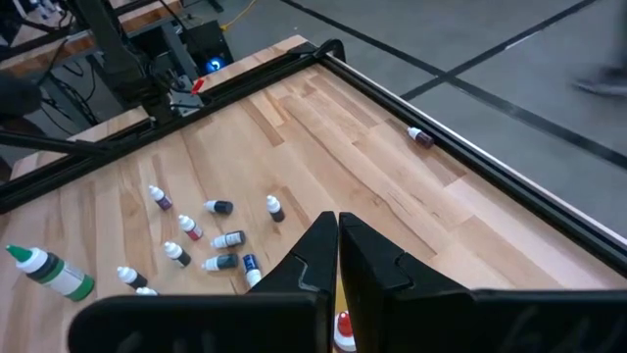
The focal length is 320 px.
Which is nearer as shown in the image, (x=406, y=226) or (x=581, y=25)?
(x=406, y=226)

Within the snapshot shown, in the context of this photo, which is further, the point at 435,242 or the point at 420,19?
the point at 420,19

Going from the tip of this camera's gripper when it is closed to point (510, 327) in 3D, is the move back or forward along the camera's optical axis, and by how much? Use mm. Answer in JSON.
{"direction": "back", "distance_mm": 73}

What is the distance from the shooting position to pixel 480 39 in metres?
2.250

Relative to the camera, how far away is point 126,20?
1356 mm

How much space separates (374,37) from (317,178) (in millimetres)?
2429

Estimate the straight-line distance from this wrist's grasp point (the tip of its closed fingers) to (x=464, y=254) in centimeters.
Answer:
31.9

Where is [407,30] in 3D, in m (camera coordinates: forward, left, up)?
(2.555, -0.766, 1.151)

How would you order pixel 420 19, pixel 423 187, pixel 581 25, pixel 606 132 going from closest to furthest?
pixel 423 187 < pixel 606 132 < pixel 581 25 < pixel 420 19

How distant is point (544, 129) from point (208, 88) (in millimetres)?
1628

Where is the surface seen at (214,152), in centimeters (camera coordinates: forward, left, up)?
(60.5, 18.5, 4.1)

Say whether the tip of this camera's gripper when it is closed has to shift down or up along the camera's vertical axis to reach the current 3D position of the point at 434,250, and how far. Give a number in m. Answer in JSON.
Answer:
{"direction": "down", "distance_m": 0.073}

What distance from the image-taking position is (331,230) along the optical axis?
0.090 m

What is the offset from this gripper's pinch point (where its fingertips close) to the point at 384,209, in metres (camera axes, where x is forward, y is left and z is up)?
(0.328, -0.089, -0.030)

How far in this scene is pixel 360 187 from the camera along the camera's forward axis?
47.1 centimetres

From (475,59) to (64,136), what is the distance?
2.456m

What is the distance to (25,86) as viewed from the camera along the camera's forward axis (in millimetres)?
294

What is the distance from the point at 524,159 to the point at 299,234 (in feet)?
4.815

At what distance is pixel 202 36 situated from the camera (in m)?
2.028

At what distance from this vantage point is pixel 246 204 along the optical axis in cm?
49.7

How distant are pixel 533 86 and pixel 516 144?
0.505 m

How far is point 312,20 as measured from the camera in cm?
307.9

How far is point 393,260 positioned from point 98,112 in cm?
240.5

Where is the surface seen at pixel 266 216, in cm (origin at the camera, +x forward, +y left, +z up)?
(47.2, 6.6, -6.2)

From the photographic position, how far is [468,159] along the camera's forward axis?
0.449 metres

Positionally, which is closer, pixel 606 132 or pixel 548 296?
pixel 548 296

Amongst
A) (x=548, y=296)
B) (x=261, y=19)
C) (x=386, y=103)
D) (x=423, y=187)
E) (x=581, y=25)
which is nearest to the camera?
(x=548, y=296)
